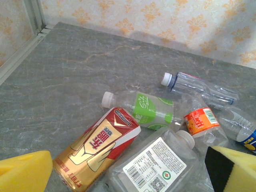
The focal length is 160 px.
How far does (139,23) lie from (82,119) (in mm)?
354

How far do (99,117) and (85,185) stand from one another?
5.61 inches

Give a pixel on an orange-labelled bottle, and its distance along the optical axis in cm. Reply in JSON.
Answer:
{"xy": [202, 122], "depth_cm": 30.2}

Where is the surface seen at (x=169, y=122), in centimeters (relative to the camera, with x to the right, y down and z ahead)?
(8.1, 4.9, 29.2)

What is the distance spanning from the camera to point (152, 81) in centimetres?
42.3

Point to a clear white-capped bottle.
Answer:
(200, 88)

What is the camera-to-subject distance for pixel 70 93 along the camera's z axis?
354 millimetres

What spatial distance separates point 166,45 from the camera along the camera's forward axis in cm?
53.8

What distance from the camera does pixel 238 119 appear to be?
12.47 inches

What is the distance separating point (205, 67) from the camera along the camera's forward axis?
0.51 m

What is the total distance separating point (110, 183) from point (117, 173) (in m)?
0.02

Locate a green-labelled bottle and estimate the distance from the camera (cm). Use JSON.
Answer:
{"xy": [150, 110], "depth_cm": 29.3}

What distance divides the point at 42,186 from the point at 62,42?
0.45 meters

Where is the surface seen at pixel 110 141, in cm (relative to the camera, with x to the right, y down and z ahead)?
(-2.4, 6.7, 23.5)

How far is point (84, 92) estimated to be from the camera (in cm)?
36.2

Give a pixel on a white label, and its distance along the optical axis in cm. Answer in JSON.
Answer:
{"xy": [156, 164], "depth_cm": 23.9}

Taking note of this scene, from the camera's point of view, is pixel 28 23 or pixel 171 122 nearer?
pixel 171 122

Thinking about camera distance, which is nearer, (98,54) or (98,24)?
(98,54)

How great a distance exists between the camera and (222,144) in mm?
282

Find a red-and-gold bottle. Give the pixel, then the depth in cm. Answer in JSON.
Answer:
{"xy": [96, 150], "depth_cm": 22.3}

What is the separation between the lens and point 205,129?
29.6 cm

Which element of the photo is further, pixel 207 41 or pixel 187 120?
pixel 207 41
